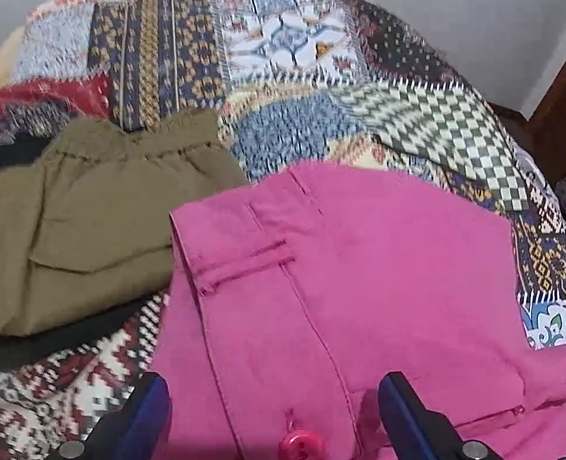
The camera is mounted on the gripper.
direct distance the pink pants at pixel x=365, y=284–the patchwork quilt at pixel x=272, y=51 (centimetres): 39.6
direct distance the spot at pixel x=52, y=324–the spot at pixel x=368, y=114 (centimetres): 31.0
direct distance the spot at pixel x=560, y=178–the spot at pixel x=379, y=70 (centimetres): 180.9
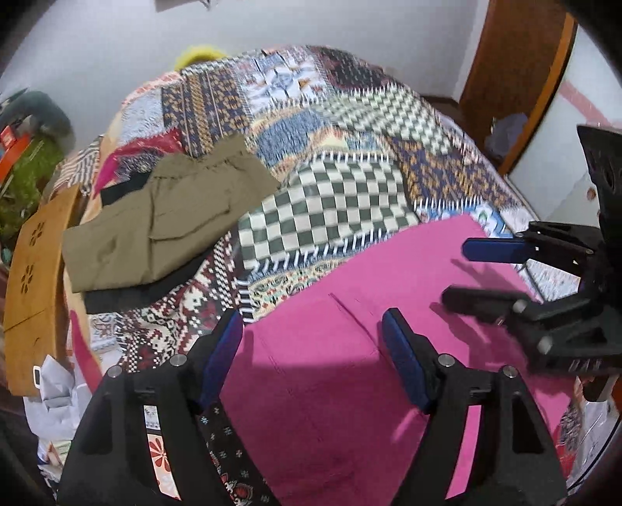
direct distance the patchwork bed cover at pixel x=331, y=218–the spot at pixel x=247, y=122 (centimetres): 32.7
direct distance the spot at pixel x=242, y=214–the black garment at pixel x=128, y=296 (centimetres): 18.5
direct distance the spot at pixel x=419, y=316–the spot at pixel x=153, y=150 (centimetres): 50.6
